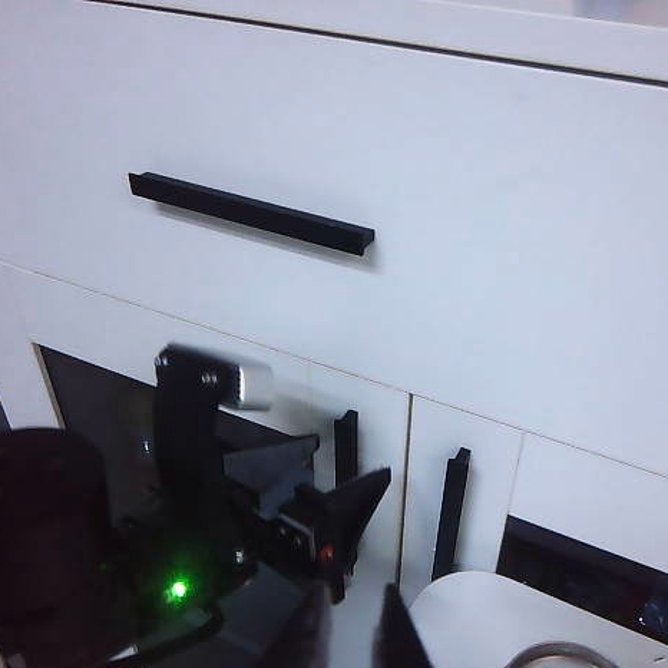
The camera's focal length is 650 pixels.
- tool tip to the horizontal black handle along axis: 10.7 inches
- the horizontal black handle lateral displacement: Left by 3.3 inches
